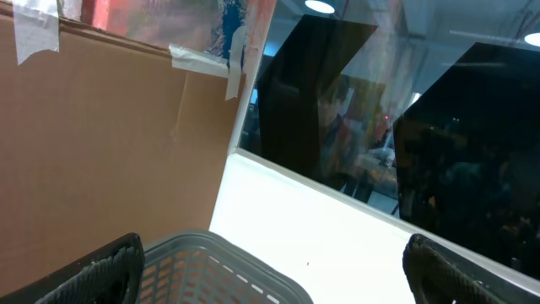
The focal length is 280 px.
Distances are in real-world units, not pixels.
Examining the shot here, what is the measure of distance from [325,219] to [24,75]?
0.667 metres

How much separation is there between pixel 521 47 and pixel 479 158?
9.29 inches

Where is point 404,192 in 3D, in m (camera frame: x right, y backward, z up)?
(0.327, -0.671, -0.097)

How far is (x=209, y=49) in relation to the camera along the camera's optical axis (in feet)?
2.146

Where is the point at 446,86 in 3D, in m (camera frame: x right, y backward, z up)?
(0.398, -0.618, 0.150)

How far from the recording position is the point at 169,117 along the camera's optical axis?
61.7cm

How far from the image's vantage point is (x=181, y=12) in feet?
1.826

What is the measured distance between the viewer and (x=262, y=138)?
0.860 m

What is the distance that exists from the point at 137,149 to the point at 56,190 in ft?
0.517

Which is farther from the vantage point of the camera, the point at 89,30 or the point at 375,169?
the point at 375,169

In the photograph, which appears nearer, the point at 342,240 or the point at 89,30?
the point at 89,30

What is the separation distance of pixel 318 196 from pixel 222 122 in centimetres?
33.9

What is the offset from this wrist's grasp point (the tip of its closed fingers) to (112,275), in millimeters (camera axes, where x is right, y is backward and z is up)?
(-48, 12, -4)

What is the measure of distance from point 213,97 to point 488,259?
742mm

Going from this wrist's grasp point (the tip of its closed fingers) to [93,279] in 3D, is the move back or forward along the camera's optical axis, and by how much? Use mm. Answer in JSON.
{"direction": "back", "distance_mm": 20}

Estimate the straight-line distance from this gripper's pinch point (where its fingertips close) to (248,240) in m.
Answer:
0.794

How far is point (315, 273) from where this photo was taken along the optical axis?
747 millimetres

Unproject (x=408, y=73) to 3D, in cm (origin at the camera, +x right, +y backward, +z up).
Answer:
(32.9, -65.4, 18.9)

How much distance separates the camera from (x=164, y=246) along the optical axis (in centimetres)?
50.0

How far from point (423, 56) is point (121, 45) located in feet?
2.097

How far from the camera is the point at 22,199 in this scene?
0.432 meters

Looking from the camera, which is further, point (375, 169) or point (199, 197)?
point (199, 197)

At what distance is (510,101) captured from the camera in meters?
0.565

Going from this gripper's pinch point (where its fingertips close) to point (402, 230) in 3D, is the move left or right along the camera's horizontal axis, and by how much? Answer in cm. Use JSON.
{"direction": "right", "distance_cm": 31.3}

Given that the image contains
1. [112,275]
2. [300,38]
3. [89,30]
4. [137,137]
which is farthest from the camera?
[300,38]

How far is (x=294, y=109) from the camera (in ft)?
2.637

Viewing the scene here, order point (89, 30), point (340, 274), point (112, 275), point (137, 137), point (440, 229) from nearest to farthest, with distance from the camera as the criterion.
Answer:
point (112, 275) < point (89, 30) < point (137, 137) < point (440, 229) < point (340, 274)
